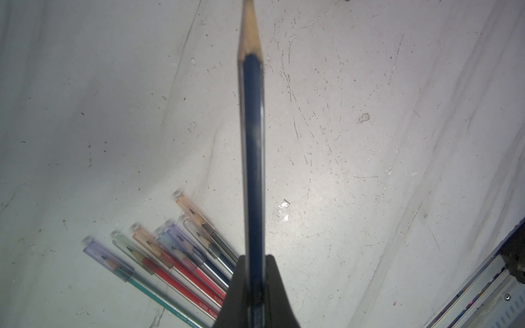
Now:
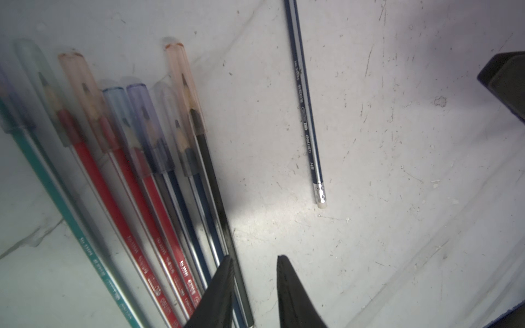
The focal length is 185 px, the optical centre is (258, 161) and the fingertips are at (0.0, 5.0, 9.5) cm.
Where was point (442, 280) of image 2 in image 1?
[431, 232]
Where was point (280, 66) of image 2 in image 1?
[239, 168]
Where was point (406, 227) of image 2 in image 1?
[379, 211]
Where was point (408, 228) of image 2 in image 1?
[381, 212]
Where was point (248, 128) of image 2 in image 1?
[237, 213]
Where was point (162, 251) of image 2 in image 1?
[219, 301]
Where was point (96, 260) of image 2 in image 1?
[189, 322]
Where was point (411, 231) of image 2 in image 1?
[385, 212]
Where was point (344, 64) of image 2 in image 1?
[280, 141]
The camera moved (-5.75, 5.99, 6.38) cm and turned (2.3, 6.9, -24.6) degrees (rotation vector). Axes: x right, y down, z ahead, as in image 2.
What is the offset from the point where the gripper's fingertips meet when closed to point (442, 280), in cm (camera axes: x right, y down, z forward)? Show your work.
Same point in image 1: (431, 232)
Lens distortion: small
Corrected for the turn = (431, 232) rotated by (-2.3, -6.9, 24.6) degrees = (355, 291)
Parallax in x = 355 - 442 = -87 px
Pixels from centre = 355 - 258 = 97 px
Depth = (focal length · move right - pixels from centre · move ahead) / parallax = (185 · (-5.75) - 97 · 6.38) / (-87) = (-1063.75 - 618.86) / (-87) = -1682.61 / (-87) = 19.3 cm
Right of the camera ≈ 19.3 cm
Down from the camera ≈ 11.6 cm
Offset = (right, down, depth) - fingertips = (19.3, 11.6, 19.3) - (0.0, 5.0, 9.5) = (19.3, 6.6, 9.8) cm
Between the fingers? no
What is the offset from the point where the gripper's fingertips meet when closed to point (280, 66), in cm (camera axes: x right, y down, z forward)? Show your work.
Same point in image 1: (239, 168)
Lens distortion: small
Corrected for the turn = (239, 168) rotated by (-2.3, -6.9, 24.6) degrees = (214, 162)
Parallax in y = 162 - 66 = 96 px
Pixels from centre = 162 - 161 = 1 px
Depth = (focal length · move down - pixels from centre · move ahead) / parallax = (185 · 5.99 - 1 · 6.38) / 96 = (1108.15 - 6.38) / 96 = 1101.77 / 96 = 11.5 cm
Right of the camera ≈ 1.4 cm
Down from the camera ≈ -5.6 cm
Offset = (right, down, depth) - fingertips = (1.4, -5.6, 11.5) - (0.0, 5.0, 9.5) = (1.4, -10.6, 2.0) cm
Between the fingers? no
